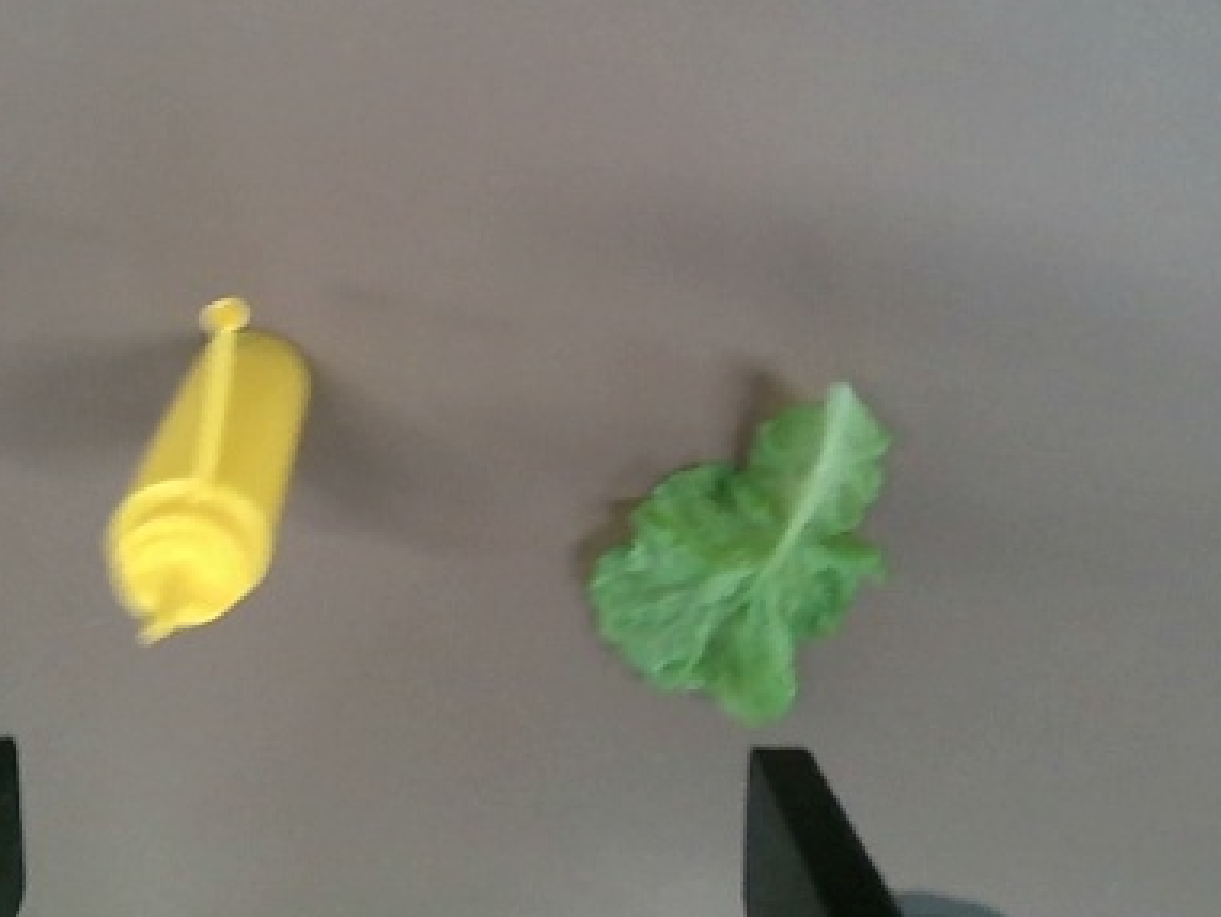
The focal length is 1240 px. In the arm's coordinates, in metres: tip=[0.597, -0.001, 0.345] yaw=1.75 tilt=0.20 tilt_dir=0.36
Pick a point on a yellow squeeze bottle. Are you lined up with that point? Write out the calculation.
Yellow squeeze bottle: pixel (193, 524)
Where the gripper would land: (406, 211)
Error right in the picture ≈ -0.065 m
Error up in the picture ≈ -0.061 m
Picture right, in the arm's axes = (cos(yaw), sin(yaw)) = (cos(1.75), sin(1.75)) = (-0.178, 0.984)
Picture up, in the arm's axes = (-sin(yaw), cos(yaw)) = (-0.984, -0.178)
Move = error right × picture right + error up × picture up = -0.065 × (-0.178, 0.984) + (-0.061) × (-0.984, -0.178) = (0.072, -0.053) m
Goal = tip + move = (0.597, -0.001) + (0.072, -0.053) = (0.669, -0.054) m
Distance to move = √(0.072² + (-0.053)²) = 0.089 m
Lined up (within 0.02 m)? 0.089 ≥ 0.02, so no
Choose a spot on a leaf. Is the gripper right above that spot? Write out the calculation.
Leaf: pixel (741, 565)
Where the gripper would land: (406, 211)
Error right in the picture ≈ 0.136 m
Error up in the picture ≈ -0.152 m
Picture right, in the arm's axes = (cos(yaw), sin(yaw)) = (cos(1.75), sin(1.75)) = (-0.178, 0.984)
Picture up, in the arm's axes = (-sin(yaw), cos(yaw)) = (-0.984, -0.178)
Move = error right × picture right + error up × picture up = 0.136 × (-0.178, 0.984) + (-0.152) × (-0.984, -0.178) = (0.125, 0.161) m
Goal = tip + move = (0.597, -0.001) + (0.125, 0.161) = (0.722, 0.160) m
Distance to move = √(0.125² + 0.161²) = 0.204 m
Lined up (within 0.02 m)? 0.204 ≥ 0.02, so no
